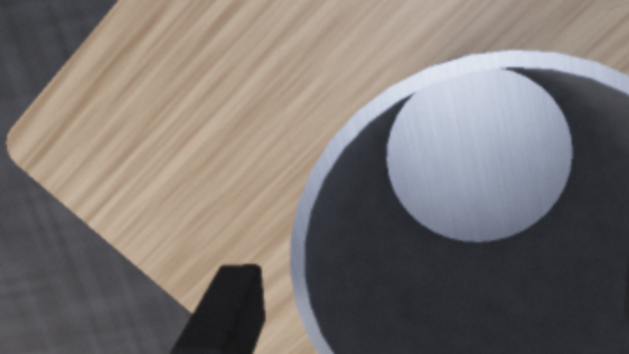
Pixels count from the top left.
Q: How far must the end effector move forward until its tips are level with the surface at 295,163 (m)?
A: about 0.08 meters
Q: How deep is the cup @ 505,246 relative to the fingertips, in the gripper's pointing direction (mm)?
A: about 67 millimeters
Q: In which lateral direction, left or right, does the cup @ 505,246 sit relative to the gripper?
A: right
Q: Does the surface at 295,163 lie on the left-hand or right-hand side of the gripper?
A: left
